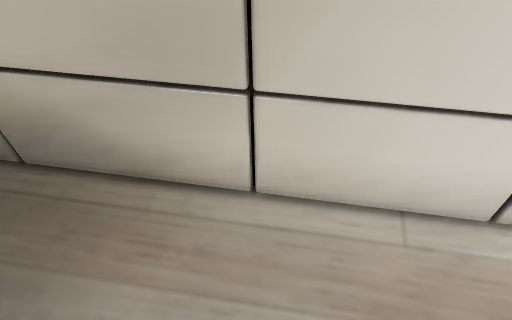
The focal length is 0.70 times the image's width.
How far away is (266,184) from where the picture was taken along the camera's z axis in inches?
8.08

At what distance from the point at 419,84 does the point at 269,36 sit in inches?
2.41

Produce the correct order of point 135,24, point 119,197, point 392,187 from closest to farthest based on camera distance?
1. point 135,24
2. point 392,187
3. point 119,197

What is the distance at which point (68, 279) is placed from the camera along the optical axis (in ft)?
0.595

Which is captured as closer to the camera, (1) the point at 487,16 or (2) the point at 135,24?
(1) the point at 487,16

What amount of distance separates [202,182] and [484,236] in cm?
15.9

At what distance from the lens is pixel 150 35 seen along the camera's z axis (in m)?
0.144

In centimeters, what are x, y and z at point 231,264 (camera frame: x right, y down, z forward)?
(-1.3, 5.4, 18.6)

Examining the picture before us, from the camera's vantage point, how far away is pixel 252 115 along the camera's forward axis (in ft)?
0.576

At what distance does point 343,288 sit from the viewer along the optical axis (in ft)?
0.580

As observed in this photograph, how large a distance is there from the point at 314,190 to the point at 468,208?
0.081 meters

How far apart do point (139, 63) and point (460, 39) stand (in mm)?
125

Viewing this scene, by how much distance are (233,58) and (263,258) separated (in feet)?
0.335

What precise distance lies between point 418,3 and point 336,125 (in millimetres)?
60

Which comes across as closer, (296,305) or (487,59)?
(487,59)

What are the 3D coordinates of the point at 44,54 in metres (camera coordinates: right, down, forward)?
(-0.094, -0.047, 0.161)

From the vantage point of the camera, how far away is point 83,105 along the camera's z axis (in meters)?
0.181

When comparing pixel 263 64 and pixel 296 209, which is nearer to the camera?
pixel 263 64

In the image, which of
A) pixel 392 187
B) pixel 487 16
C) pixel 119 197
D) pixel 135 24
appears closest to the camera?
pixel 487 16

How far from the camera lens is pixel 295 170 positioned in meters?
0.192

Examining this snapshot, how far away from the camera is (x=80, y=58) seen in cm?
15.9

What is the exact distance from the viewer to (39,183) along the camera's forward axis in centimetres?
22.2

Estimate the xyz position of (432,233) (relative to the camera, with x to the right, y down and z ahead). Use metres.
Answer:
(0.096, 0.040, 0.196)
